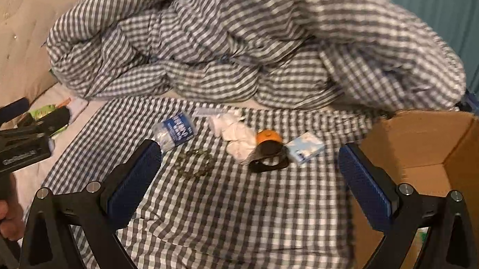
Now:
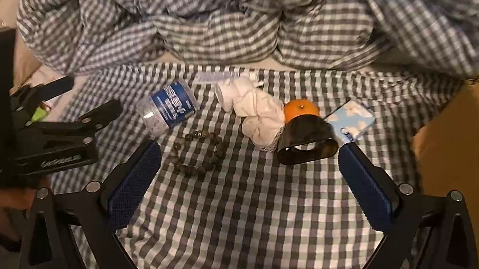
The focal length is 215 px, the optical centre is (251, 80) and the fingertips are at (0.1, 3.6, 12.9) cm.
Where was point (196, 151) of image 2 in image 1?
[194, 162]
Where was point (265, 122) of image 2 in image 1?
[243, 144]
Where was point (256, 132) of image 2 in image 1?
[236, 151]
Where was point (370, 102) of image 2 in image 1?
[323, 133]
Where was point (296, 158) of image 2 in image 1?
[263, 170]
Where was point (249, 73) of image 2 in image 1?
[234, 110]
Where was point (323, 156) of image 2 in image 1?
[282, 169]
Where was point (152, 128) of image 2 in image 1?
[161, 145]
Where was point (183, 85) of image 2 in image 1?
[186, 116]
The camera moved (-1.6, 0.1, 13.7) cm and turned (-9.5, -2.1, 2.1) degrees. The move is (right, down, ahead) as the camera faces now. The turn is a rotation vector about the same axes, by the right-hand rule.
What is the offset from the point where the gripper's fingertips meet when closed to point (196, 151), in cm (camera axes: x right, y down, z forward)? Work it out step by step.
Same point in image 1: (194, 162)
Lens distortion: too large to triangulate
Depth ≈ 28.9 cm
Right of the camera ≈ -7.8 cm
Down from the camera ≈ 10.2 cm
From the fingertips = (right, down, depth) − fingertips = (-7.8, 10.2, 28.9) − (0.1, 3.6, 12.9) = (-7.9, 6.6, 16.0) cm
Between the fingers? no
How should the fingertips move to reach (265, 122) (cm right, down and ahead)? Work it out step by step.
Same point in image 1: (243, 144)
Lens distortion: too large to triangulate
Depth ≈ 28.3 cm
Right of the camera ≈ 2.0 cm
Down from the camera ≈ 5.7 cm
From the fingertips = (right, down, depth) − fingertips = (2.0, 5.7, 28.3) − (0.1, 3.6, 12.9) = (1.9, 2.1, 15.4) cm
Between the fingers? no
